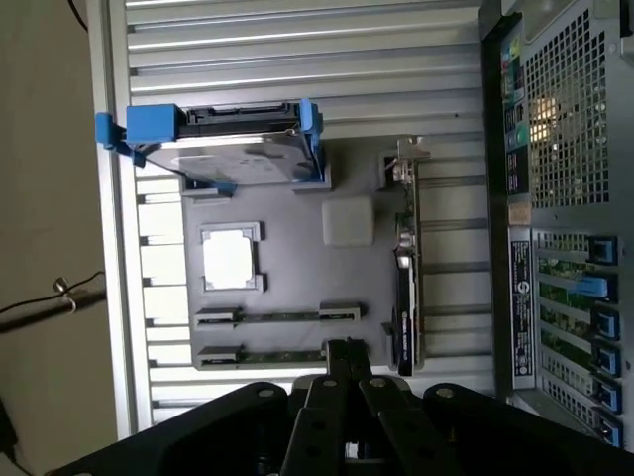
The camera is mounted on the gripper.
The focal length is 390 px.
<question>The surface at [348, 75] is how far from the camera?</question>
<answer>35.6 centimeters.</answer>
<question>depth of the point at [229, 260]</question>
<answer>34.5 centimeters.</answer>
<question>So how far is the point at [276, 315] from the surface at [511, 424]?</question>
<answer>28.2 centimeters.</answer>
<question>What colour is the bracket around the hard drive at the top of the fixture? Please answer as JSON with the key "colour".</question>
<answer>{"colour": "blue"}</answer>
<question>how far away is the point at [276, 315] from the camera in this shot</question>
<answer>35.6 centimeters.</answer>
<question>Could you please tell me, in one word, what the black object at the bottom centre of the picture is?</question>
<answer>Gripper</answer>
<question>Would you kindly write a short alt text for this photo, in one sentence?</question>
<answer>A robot's-eye view of computer parts held in a grey fixture on a ridged metal surface, beside an open computer case.</answer>
